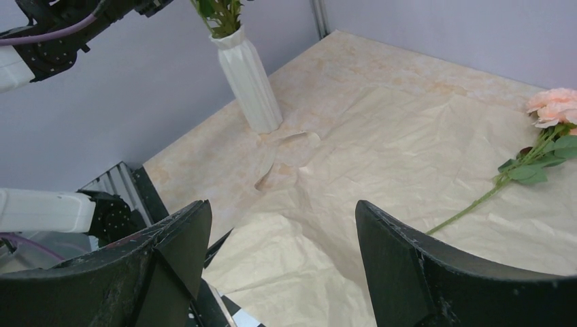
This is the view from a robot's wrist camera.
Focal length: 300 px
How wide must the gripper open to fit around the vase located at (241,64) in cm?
about 7.8 cm
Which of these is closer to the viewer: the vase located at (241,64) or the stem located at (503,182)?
the stem
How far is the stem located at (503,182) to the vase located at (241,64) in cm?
about 49.2 cm
